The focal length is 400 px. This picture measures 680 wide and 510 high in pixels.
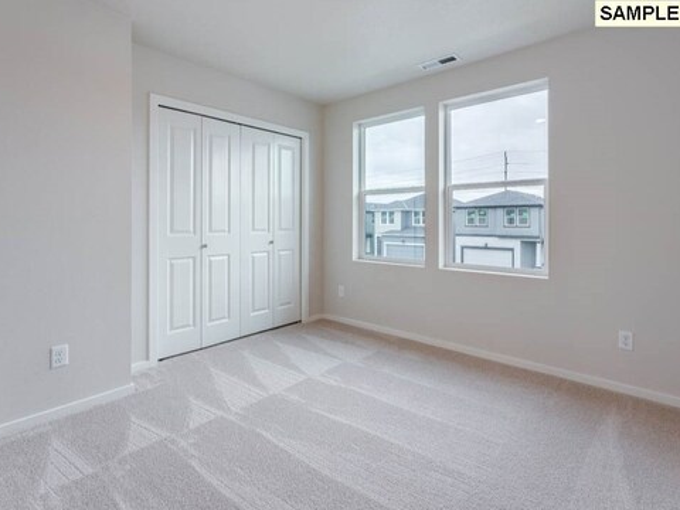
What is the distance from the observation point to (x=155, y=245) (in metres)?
3.15

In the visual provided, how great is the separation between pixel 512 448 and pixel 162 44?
347 cm

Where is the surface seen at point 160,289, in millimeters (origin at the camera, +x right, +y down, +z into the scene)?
(-1396, 273, 3213)

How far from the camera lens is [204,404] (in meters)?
2.44

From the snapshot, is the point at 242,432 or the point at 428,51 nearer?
the point at 242,432

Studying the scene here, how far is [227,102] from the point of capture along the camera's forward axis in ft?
11.6

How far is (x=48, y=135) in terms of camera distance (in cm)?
229

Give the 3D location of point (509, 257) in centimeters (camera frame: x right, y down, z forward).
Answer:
(136, 2, 311)

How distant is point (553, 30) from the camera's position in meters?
2.59

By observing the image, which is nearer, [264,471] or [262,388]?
[264,471]

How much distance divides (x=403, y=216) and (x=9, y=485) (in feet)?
10.6

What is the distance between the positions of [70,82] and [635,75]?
133 inches

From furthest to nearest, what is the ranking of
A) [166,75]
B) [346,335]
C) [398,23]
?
[346,335], [166,75], [398,23]

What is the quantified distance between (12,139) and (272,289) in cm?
236

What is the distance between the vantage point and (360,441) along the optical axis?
6.60 feet

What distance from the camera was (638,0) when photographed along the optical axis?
6.63ft

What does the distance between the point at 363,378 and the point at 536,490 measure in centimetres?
137

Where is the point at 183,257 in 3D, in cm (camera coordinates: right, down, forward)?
(-127, 2, 334)

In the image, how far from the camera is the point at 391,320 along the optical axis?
12.7 ft

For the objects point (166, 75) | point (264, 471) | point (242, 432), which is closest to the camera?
point (264, 471)

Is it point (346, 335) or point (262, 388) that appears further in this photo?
point (346, 335)

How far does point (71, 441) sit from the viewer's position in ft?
6.80

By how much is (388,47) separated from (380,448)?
268 centimetres
